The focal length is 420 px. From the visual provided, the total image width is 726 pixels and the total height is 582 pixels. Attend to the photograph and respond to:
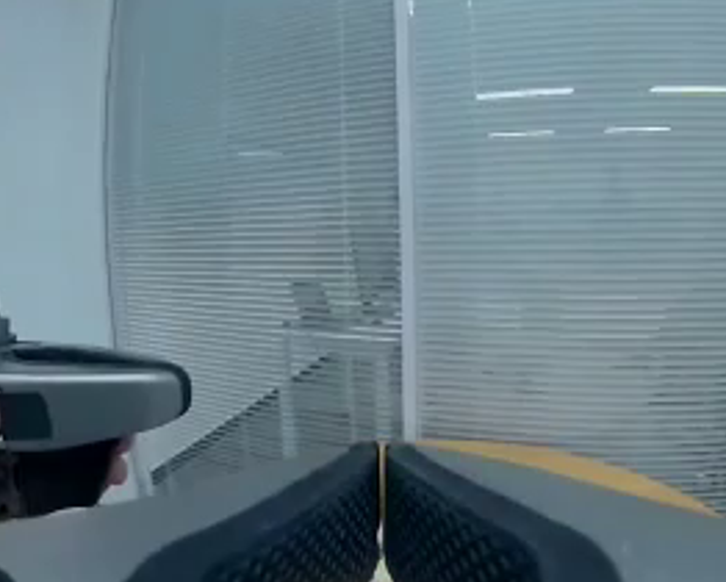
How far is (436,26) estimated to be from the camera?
36.70 inches

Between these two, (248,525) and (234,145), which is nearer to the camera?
(248,525)

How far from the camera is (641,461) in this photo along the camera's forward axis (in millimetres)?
903

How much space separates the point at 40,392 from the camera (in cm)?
13.8

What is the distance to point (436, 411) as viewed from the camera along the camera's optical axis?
3.521 ft

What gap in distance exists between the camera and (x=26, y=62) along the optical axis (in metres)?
1.26

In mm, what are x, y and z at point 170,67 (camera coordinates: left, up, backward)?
(676, 752, -1246)

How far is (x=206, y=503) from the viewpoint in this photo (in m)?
0.07

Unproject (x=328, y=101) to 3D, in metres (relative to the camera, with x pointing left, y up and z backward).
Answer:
(0.098, 0.516, -1.062)

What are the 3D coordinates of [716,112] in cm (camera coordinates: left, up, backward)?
(-83.0, 39.6, -73.5)

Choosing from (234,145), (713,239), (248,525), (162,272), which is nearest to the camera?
(248,525)

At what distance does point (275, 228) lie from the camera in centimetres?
117.5

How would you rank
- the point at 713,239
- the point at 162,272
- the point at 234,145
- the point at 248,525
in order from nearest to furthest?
1. the point at 248,525
2. the point at 713,239
3. the point at 234,145
4. the point at 162,272

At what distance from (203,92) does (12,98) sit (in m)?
0.86

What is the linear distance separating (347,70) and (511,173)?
51.9cm

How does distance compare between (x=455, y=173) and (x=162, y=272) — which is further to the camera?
(x=162, y=272)

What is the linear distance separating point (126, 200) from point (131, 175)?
0.310 feet

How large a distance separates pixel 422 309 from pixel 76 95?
1.59m

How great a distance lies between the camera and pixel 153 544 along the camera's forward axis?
58 mm

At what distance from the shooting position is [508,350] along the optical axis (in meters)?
0.99

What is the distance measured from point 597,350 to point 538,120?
56.6 centimetres

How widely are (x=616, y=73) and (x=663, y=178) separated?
10.80 inches

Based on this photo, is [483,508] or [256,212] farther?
[256,212]
